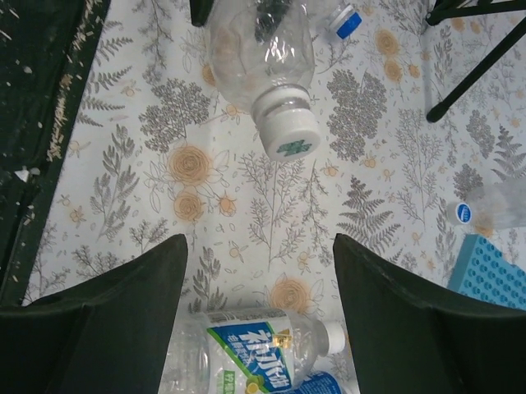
TCP to the bottle @ [258, 40] along tool axis	8.1 centimeters
remaining end effector advance to the blue cap @ [353, 22]	31.4 centimeters
L/R of the blue cap @ [353, 22] w.r.t. gripper	right
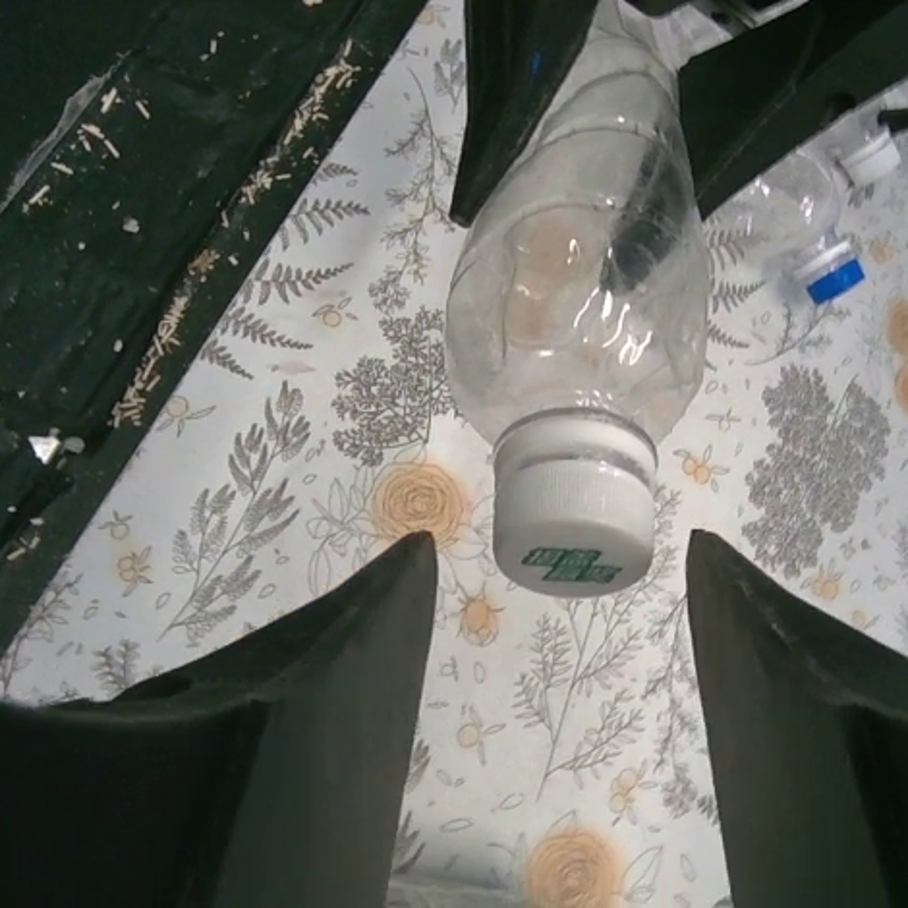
TCP to the blue cap @ [849, 271] along tool axis	24.9 centimeters
remaining end effector advance to the bottle @ [574, 333]	3.0 centimeters
L/R of the blue cap @ [849, 271] w.r.t. gripper	right
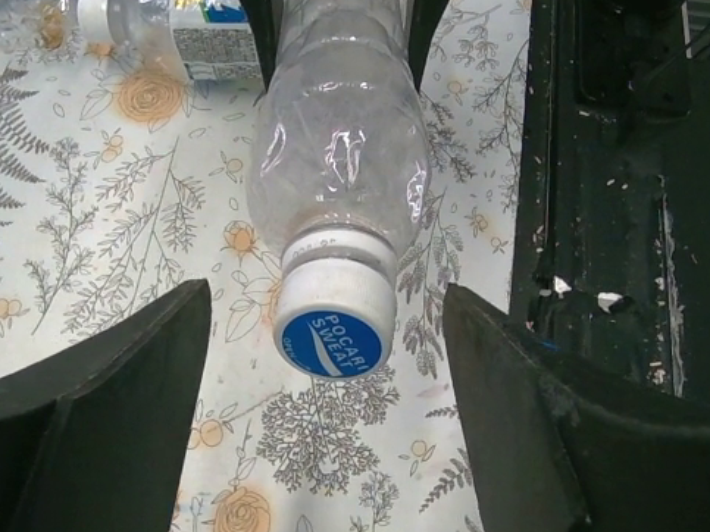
TCP to the labelled bottle @ [183, 15] along tool axis	20.8 centimeters
remaining end effector advance to the white bottle cap @ [94, 2]	23.3 centimeters
L/R of the labelled bottle @ [183, 15] w.r.t. gripper	left
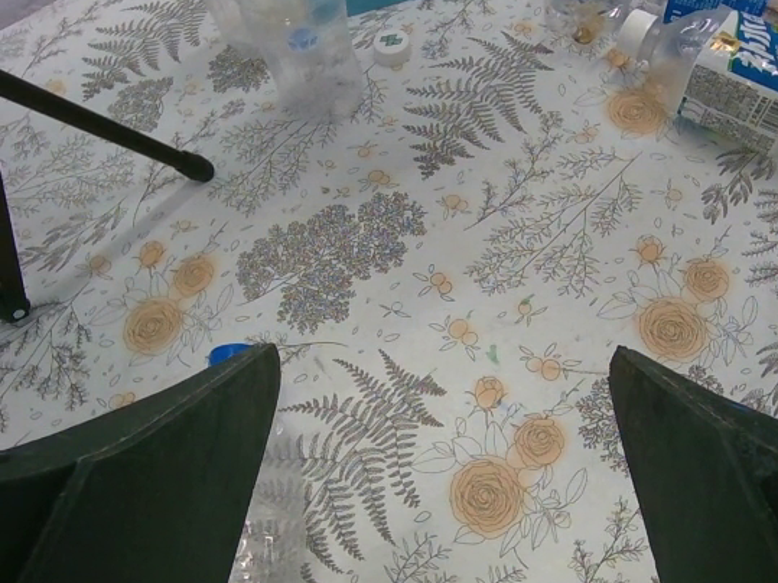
TCP to the white bottle cap @ [393, 42] along tool axis	35.7 centimeters
L/R of the white bottle cap @ [393, 42] w.r.t. gripper	left
